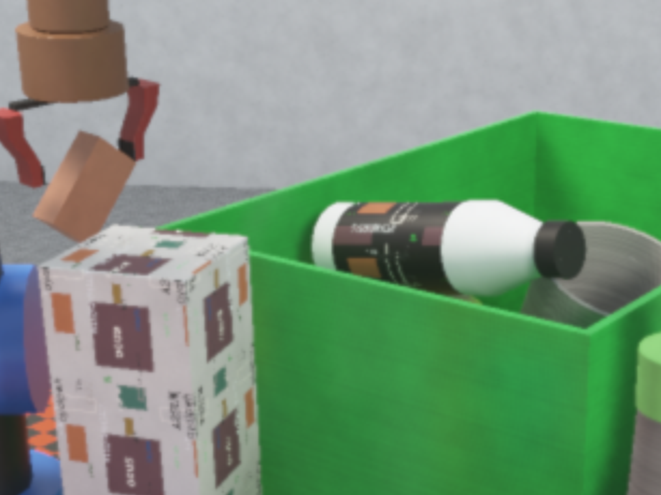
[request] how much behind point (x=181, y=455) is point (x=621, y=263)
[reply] 7.0 in
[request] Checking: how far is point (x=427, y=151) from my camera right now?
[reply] 34.7 in
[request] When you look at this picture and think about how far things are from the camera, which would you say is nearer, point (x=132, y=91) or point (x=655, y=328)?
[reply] point (x=655, y=328)
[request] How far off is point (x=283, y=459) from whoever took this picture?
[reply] 27.0 in
